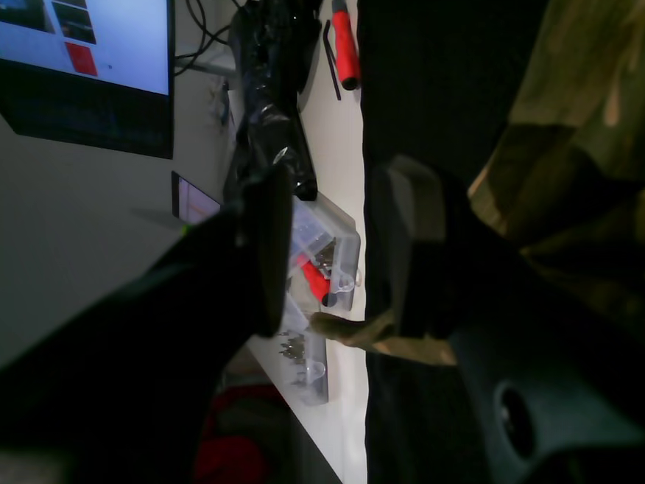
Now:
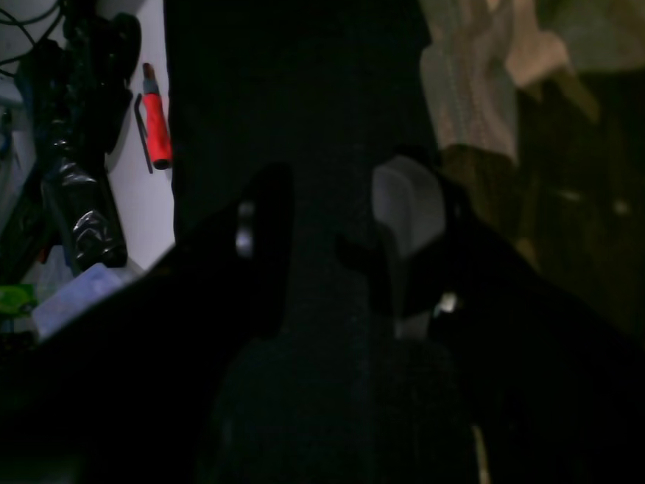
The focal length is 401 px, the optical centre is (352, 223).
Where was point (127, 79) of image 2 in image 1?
[317, 10]
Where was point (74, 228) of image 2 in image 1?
[273, 164]
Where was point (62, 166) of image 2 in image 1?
[263, 108]
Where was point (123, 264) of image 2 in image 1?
[314, 197]
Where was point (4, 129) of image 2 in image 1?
[224, 97]
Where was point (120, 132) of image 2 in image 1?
[310, 68]
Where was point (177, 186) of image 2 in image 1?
[366, 107]
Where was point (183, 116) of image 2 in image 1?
[370, 28]
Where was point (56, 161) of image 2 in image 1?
[258, 104]
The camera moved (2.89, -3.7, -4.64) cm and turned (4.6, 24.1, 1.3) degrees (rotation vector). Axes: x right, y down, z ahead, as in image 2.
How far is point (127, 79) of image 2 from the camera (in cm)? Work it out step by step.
Same point in image 1: (317, 10)
Lens distortion: small
Corrected for the turn = (317, 10) rotated by (-4.6, -24.1, -1.3) degrees = (129, 27)
Disparity in y = 27 − 79 = -52 px
Pixels from centre = 27 − 223 = -196 px
Depth = (focal length × move down − pixels from centre × move ahead) ÷ disparity = (401 × (-3.7) − (-196) × (-4.64)) ÷ (-52) = (-1483.7 − 909.44) ÷ (-52) = -2393.14 ÷ (-52) = 46.0 cm
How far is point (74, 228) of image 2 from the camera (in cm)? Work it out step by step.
Same point in image 1: (273, 164)
Lens distortion: small
Corrected for the turn = (273, 164) rotated by (-4.6, -24.1, -1.3) degrees = (69, 193)
Disparity in y = 193 − 228 = -35 px
Pixels from centre = 193 − 223 = -30 px
Depth = (focal length × move down − pixels from centre × move ahead) ÷ disparity = (401 × (-3.7) − (-30) × (-4.64)) ÷ (-35) = (-1483.7 − 139.2) ÷ (-35) = -1622.9 ÷ (-35) = 46.4 cm
